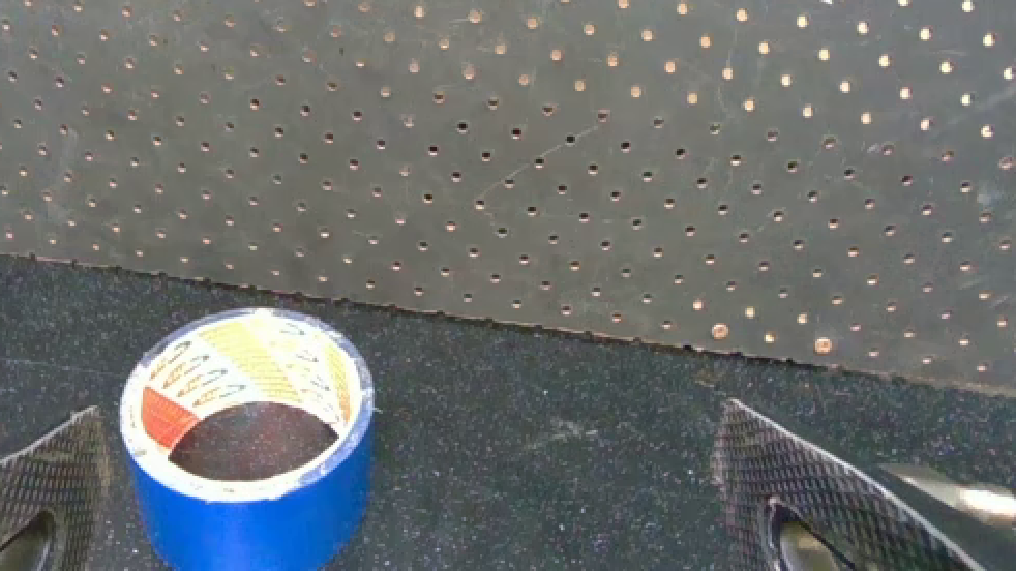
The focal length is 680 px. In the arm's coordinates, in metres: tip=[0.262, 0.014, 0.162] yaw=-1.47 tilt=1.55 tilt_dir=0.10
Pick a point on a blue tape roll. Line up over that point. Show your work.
Blue tape roll: pixel (249, 439)
Going straight down, the gripper lands: below the picture
Offset right in the picture ≈ -0.061 m
Offset up in the picture ≈ 0.130 m
Picture right, in the arm's axes = (cos(yaw), sin(yaw)) = (cos(-1.47), sin(-1.47)) = (0.101, -0.995)
Picture up, in the arm's axes = (-sin(yaw), cos(yaw)) = (0.995, 0.101)
Move = offset right · picture right + offset up · picture up = -0.061 · (0.101, -0.995) + 0.130 · (0.995, 0.101) = (0.123, 0.074) m
New position = tip + move = (0.262, 0.014) + (0.123, 0.074) = (0.385, 0.088) m
Length of the move = √(0.123² + 0.074²) = 0.144 m
Lined up before the move (within 0.02 m)? 0.144 ≥ 0.02, so no
